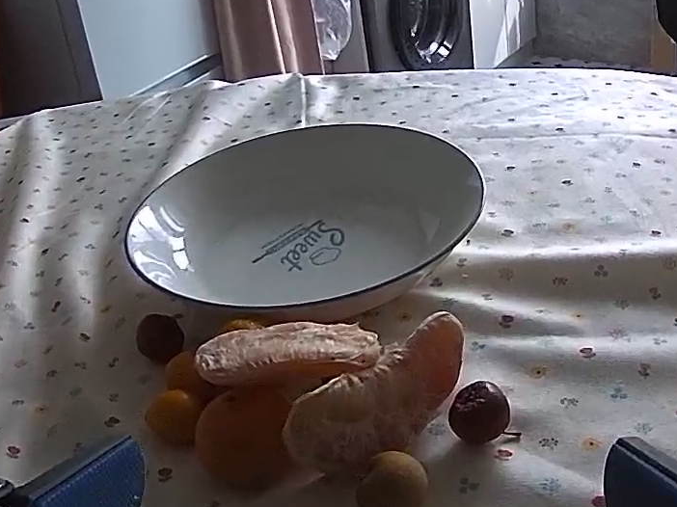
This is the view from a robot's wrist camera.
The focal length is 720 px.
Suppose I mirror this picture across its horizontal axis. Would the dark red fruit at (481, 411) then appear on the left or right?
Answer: right
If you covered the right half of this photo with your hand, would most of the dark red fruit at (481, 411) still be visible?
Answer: no
